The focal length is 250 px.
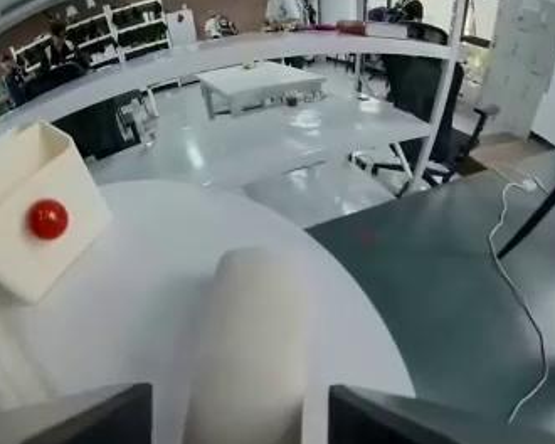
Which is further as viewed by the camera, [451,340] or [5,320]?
[451,340]

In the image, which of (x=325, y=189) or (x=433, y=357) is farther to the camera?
(x=325, y=189)

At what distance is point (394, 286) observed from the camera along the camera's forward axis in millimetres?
949

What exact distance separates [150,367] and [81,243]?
0.433 ft

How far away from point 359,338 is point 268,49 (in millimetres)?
766

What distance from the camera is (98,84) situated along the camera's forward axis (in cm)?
51.8

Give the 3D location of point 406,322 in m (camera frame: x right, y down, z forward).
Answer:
(0.478, 0.348, 0.839)

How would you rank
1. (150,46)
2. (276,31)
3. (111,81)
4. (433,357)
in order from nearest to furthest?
(111,81), (433,357), (276,31), (150,46)

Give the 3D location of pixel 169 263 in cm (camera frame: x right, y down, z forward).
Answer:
(-8.1, 3.0, 17.4)

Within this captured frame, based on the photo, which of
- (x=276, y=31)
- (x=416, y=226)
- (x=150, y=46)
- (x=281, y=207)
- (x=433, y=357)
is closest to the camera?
(x=433, y=357)

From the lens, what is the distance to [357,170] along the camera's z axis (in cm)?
174.8

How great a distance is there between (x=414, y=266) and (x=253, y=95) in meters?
1.14

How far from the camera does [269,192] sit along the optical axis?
154.6 centimetres

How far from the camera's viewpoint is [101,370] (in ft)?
0.37

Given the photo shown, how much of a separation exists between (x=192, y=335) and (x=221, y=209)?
0.12 metres

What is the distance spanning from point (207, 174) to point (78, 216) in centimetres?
73.0

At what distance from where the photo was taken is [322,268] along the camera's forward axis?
0.17m

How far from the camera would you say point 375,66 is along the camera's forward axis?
4207 millimetres

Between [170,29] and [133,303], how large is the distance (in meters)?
5.68

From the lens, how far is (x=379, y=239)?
113.4 cm

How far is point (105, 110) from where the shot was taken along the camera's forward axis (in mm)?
1129

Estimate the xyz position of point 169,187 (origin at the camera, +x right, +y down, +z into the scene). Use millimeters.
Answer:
(-111, -38, 246)

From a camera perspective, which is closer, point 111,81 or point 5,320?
point 5,320
